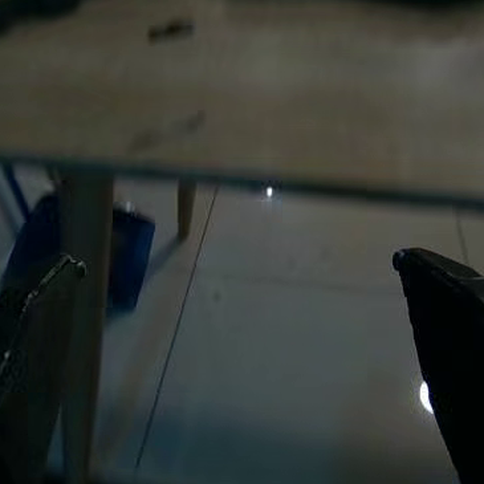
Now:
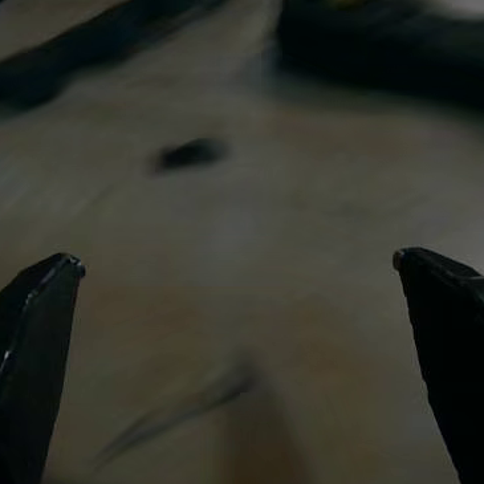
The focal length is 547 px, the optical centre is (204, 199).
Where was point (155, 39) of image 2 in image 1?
out of view
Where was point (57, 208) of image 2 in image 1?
[86, 63]
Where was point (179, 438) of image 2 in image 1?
[165, 142]
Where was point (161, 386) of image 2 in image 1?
[155, 126]
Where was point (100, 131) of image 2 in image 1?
[108, 26]
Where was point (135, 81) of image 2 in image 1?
out of view
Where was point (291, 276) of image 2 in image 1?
[230, 81]
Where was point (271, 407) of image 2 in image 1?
[215, 129]
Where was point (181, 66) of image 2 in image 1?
out of view
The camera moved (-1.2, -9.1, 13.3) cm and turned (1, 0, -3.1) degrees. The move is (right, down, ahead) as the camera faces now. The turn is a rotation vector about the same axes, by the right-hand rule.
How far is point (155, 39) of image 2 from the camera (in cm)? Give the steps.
Same point in image 1: out of view, so can't triangulate
Estimated depth ≈ 36.8 cm
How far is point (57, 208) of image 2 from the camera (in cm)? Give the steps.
Same point in image 1: (86, 63)
Lens distortion: small
With the camera's turn undone = (86, 63) rotated by (-1, 0, 3.1) degrees = (94, 67)
Parallax in y = 67 − 208 = -141 px
Pixels from centre = 67 − 199 = -132 px
Depth = (focal length × move down − pixels from centre × move ahead) ÷ parallax = (547 × (-9.1) − (-132) × 13.3) ÷ (-141) = (-4977.7 − (-1755.6)) ÷ (-141) = -3222.1 ÷ (-141) = 22.9 cm
